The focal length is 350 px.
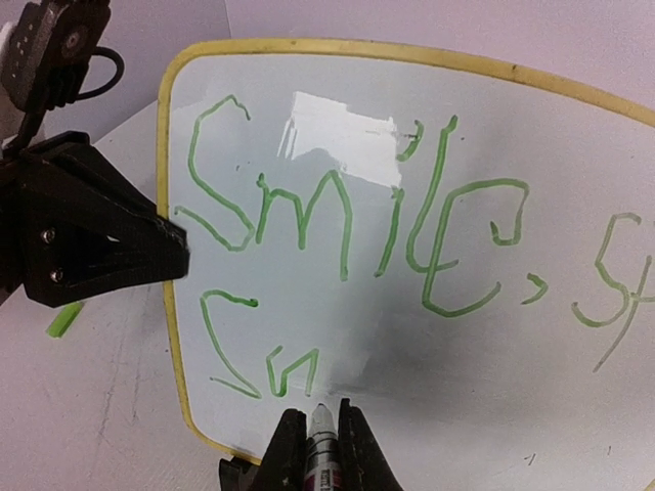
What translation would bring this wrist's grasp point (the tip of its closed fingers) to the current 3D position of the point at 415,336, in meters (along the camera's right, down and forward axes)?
(0.033, -0.018, 0.030)

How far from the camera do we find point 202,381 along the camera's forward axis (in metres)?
0.17

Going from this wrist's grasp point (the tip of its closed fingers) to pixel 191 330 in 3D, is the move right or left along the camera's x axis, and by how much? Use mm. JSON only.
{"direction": "left", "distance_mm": 62}

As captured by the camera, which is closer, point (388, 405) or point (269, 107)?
point (269, 107)

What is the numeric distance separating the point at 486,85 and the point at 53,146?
0.20 m

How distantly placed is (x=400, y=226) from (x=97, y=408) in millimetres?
260

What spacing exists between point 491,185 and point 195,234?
111 mm

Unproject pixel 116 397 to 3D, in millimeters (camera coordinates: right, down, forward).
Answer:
(-156, 116, 222)

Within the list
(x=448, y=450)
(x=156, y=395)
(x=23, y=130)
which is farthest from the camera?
(x=156, y=395)

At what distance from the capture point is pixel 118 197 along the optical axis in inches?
5.29

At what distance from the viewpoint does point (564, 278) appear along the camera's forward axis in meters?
0.10

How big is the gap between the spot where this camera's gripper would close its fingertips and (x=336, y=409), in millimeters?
57

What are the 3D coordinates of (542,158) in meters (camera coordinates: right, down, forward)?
(0.069, -0.028, 0.093)

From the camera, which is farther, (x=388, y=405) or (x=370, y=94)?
(x=388, y=405)

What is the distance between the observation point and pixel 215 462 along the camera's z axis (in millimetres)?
196

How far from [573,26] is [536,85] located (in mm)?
372

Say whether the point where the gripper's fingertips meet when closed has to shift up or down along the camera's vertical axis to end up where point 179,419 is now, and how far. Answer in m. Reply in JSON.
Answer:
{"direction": "down", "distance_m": 0.071}

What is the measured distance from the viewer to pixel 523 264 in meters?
0.10

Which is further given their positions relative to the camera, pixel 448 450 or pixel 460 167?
pixel 448 450

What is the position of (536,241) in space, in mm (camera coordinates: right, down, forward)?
(71, -1, 102)

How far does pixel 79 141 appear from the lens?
0.524ft

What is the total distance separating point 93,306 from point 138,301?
50 mm

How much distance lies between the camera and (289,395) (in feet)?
0.49

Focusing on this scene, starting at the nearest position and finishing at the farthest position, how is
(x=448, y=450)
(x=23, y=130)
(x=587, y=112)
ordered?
(x=587, y=112) → (x=23, y=130) → (x=448, y=450)

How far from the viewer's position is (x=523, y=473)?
0.13 metres

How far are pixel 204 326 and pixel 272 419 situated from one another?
5.8cm

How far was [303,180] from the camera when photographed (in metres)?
0.12
